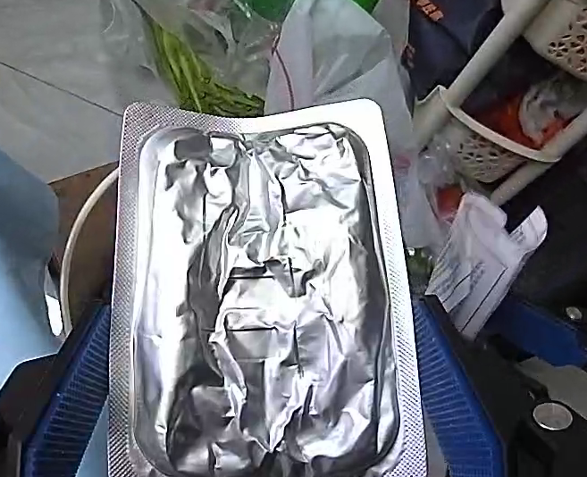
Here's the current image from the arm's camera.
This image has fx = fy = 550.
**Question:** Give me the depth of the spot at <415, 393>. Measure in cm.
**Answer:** ~11.4 centimeters.

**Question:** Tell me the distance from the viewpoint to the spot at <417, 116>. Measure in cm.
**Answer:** ~85.5 centimeters.

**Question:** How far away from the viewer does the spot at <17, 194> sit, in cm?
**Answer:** ~21.4 centimeters.

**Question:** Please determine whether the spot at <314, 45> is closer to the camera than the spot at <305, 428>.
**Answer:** No.

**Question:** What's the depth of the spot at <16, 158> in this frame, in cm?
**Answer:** ~76.7 centimeters.

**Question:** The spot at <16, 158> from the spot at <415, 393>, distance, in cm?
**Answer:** ~81.0 centimeters.

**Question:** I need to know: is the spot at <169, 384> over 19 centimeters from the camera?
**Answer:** No.

